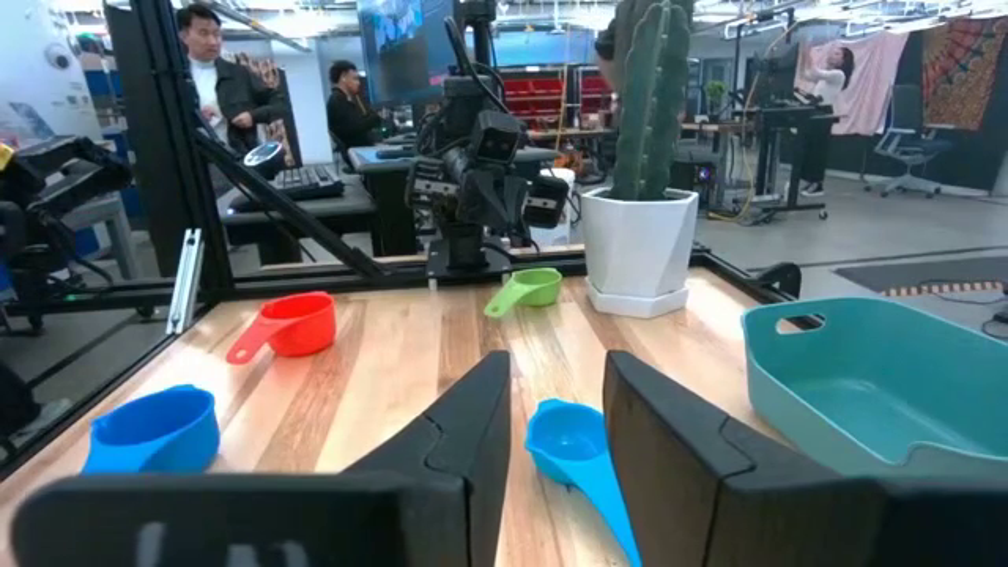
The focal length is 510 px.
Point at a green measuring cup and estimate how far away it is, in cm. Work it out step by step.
Pixel: (529, 289)
Endpoints: (493, 298), (559, 282)
Span in the image = sqrt((559 - 493)**2 + (298 - 282)**2) = 68 px
Actual span ~ 8.8 cm
Distance from the camera = focal length * actual span / span in the image = 510 * 8.8 / 68 = 66.0 cm
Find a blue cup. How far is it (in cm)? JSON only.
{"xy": [174, 440], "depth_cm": 36.1}
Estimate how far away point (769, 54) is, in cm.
434.5
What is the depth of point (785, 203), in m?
4.242
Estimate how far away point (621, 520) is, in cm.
29.7
